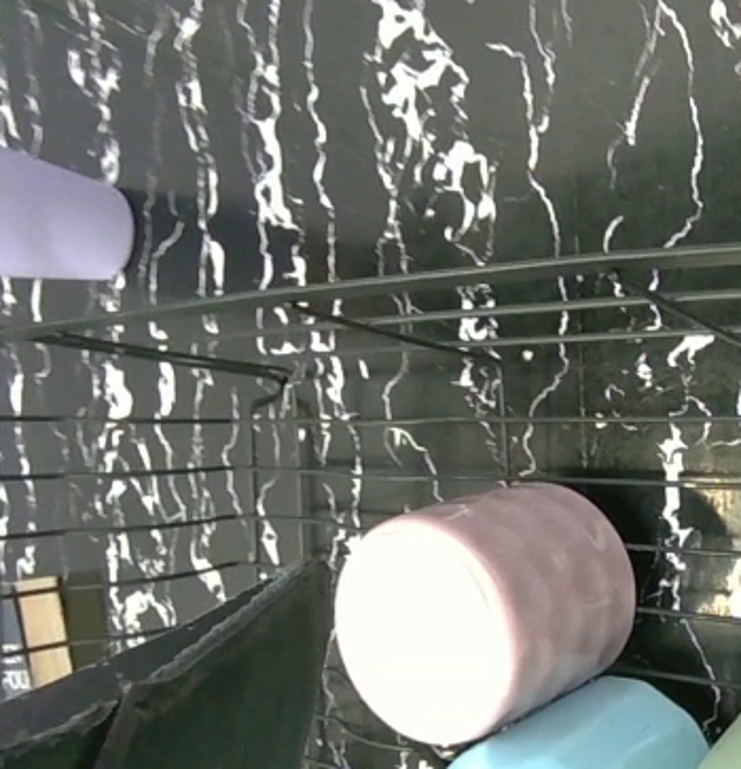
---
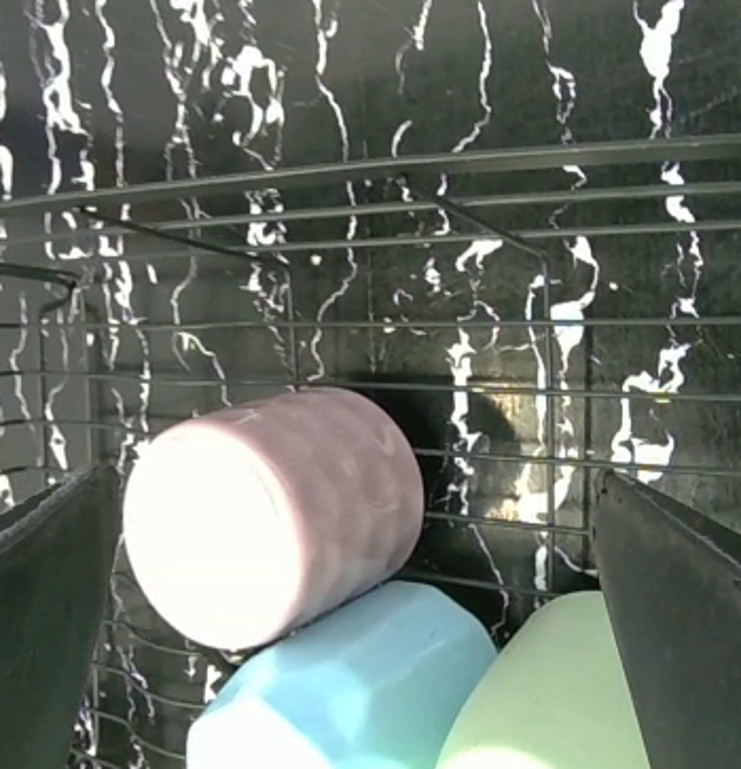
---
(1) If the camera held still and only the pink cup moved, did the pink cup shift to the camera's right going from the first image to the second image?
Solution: no
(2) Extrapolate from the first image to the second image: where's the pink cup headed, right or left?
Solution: left
